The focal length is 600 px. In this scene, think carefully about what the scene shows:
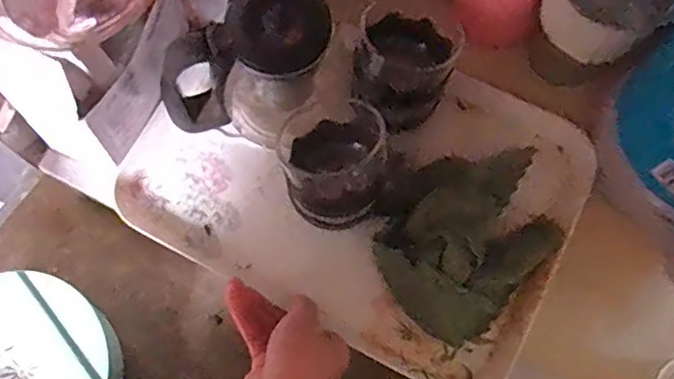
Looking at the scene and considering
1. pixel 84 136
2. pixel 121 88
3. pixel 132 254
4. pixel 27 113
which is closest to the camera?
pixel 121 88

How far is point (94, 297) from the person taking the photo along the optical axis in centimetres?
60.2

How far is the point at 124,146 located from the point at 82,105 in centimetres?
8.7

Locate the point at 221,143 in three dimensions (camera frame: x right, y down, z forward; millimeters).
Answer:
(-99, -40, 514)

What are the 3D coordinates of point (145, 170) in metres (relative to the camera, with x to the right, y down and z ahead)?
(-0.163, -0.016, 0.504)

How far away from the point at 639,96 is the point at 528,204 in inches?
4.46

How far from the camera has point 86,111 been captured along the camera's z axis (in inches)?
15.86

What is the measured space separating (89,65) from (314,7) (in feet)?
0.517

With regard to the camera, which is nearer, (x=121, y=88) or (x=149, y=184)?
(x=121, y=88)

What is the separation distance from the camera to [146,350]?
0.589 m

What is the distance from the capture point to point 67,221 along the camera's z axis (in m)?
0.612

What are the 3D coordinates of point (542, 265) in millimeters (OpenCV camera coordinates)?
(160, 59, 480)

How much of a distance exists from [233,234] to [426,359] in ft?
0.602

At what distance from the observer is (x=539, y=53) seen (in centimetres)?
54.4

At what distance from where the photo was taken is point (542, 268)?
47.9cm

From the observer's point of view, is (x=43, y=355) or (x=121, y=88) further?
(x=43, y=355)

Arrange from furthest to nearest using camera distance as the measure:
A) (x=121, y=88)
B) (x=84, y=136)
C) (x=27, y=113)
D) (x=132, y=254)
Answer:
(x=132, y=254) → (x=84, y=136) → (x=27, y=113) → (x=121, y=88)

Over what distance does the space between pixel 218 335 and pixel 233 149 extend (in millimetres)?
200

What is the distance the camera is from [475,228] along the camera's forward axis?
45.0cm

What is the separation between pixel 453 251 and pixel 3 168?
0.359 m

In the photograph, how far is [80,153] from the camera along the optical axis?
21.11 inches

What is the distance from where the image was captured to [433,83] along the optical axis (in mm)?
470
